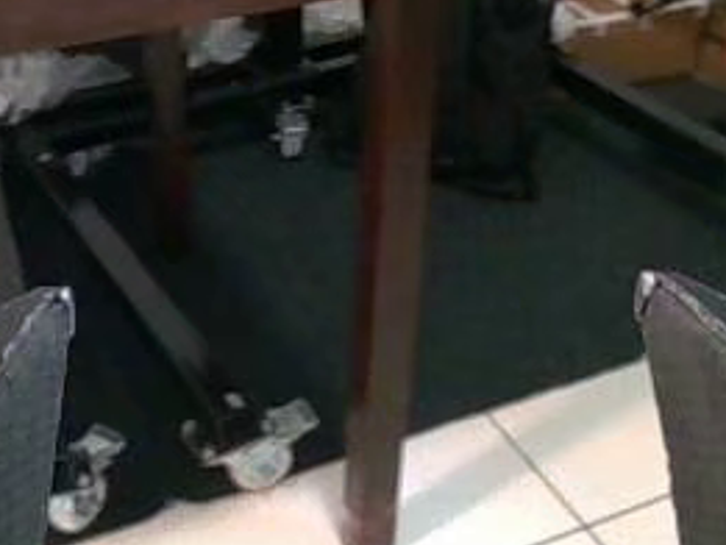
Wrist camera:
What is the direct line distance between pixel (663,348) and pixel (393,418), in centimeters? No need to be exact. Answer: Roughly 85 cm in a straight line.
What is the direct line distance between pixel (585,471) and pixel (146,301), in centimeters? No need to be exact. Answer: Roughly 47 cm in a straight line.
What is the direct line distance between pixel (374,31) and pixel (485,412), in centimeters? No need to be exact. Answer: Roughly 56 cm in a straight line.
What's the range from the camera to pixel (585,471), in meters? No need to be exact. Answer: Looks like 1.16 m.
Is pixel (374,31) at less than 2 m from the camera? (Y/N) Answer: Y.
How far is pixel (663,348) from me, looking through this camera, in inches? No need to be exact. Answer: Somewhere near 4 in.
